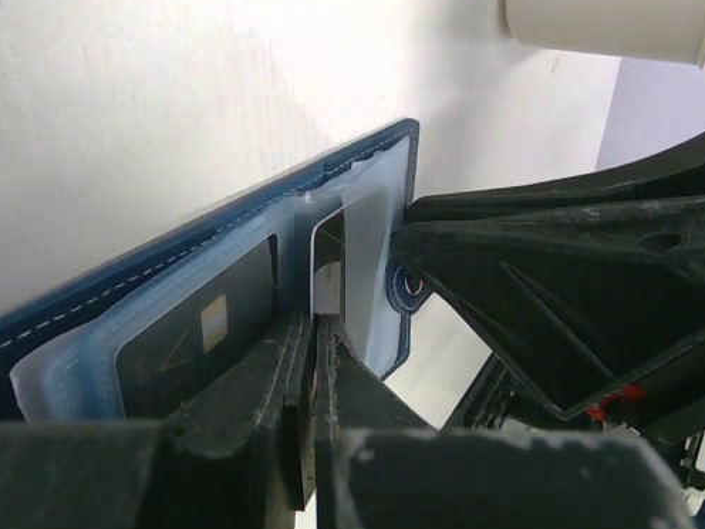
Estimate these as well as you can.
Prompt: Check which of the point at (199, 3) and the point at (501, 276) is farther from the camera.
Response: the point at (501, 276)

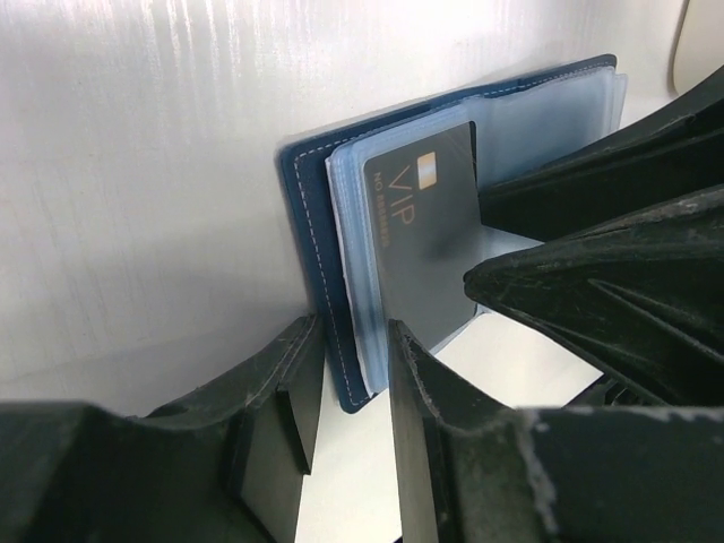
Prompt: Check which of the point at (515, 45) and the point at (178, 367) is farther from the camera.
Response: the point at (515, 45)

